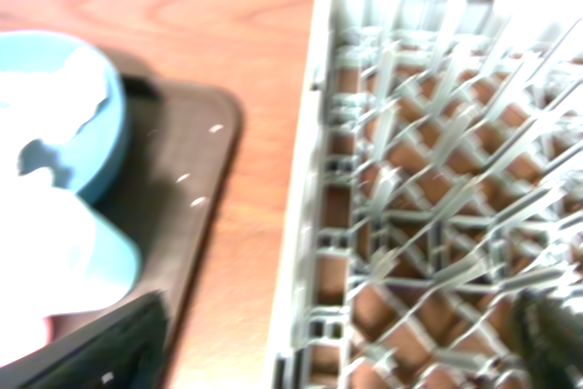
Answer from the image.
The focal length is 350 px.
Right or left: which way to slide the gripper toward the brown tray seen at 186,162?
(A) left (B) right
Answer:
(A)
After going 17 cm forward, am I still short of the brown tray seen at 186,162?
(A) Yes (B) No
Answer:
(A)
